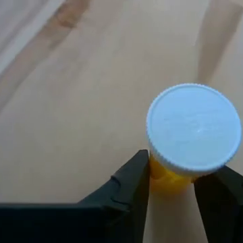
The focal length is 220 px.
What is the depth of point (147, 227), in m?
0.108
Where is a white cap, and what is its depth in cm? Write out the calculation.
Position in the image: (194, 127)
Edge pixels: (146, 129), (241, 129)
Apparent span = 241 - 146 = 95 px
Real span ≈ 2.9 cm
Depth = focal length * real span / apparent span = 220 * 2.9 / 95 = 6.7 cm
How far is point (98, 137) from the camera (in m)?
0.120
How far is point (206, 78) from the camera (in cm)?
15.8
